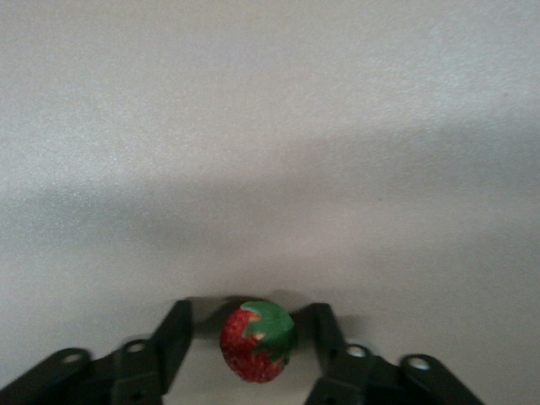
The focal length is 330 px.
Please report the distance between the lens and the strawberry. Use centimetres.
Looks like 12.9 cm.
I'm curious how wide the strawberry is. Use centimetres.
Something like 3.0 cm.
